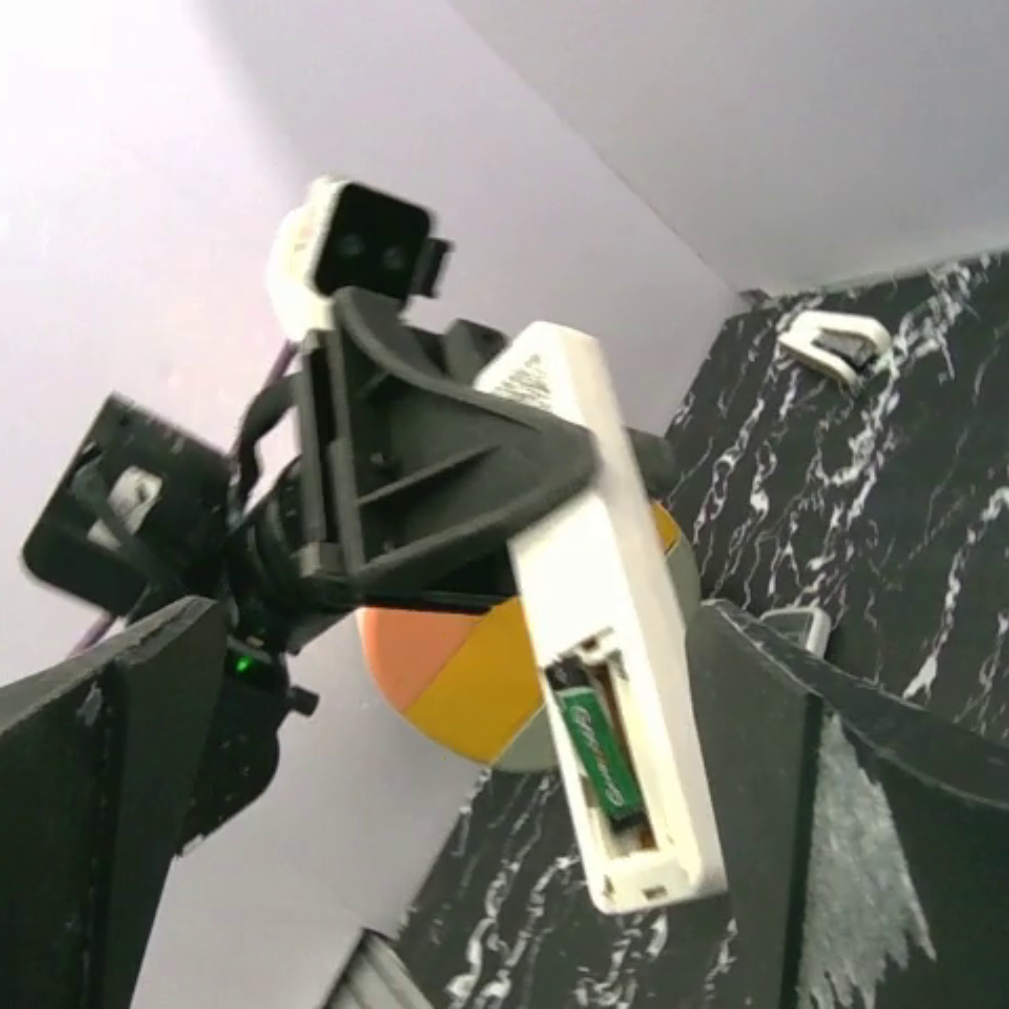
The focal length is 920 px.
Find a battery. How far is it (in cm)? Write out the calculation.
Location: (579, 698)
Endpoints: (562, 658), (634, 828)
Size in the image = sqrt((634 - 562)**2 + (828 - 658)**2) = 185 px
Physical size ~ 4.3 cm
Depth = focal length * physical size / size in the image = 920 * 4.3 / 185 = 21.4 cm
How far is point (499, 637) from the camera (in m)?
0.622
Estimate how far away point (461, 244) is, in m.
0.835
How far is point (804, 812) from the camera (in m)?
0.096
